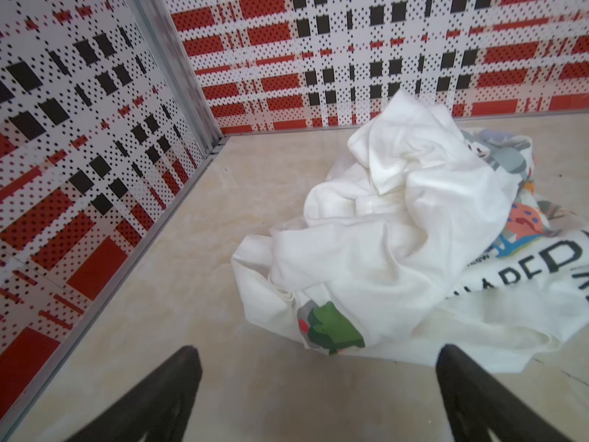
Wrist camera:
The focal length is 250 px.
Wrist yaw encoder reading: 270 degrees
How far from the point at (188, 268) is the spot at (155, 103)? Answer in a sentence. The distance separating the spot at (155, 103) and the point at (188, 268) is roughly 29.1 centimeters.
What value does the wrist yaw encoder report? 270 degrees
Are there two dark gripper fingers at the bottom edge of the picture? Yes, two dark gripper fingers are visible there.
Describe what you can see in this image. A crumpled white fabric item with colorful prints lies on a beige surface bordered by red, white and black patterned panels, with two dark gripper fingers in the foreground.
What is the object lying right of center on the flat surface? A crumpled white printed cloth
